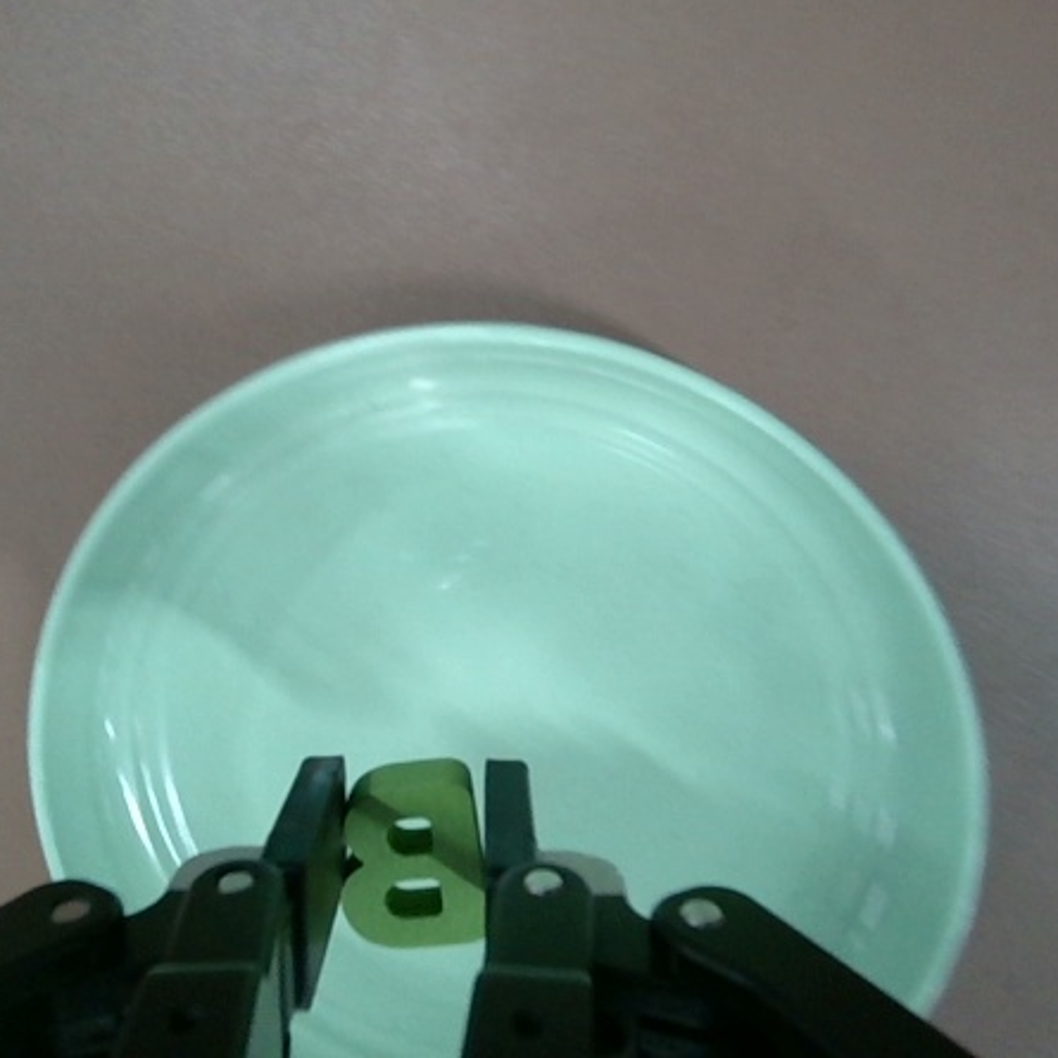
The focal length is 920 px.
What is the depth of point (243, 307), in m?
0.206
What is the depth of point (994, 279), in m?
0.185
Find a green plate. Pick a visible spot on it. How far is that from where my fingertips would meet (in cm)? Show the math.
Where the fingertips would meet: pixel (411, 846), depth ≈ 16.4 cm
Green plate: pixel (474, 545), depth ≈ 20.3 cm
Forward = object depth - fingertip depth = 20.3 - 16.4 = 3.9 cm
Right of the fingertips ≈ 1.2 cm
Down from the fingertips ≈ -5.2 cm
Straight-line distance = √(forward² + right² + down²) = √(3.9² + 1.2² + (-5.2)²) = 6.6 cm
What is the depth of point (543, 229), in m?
0.195
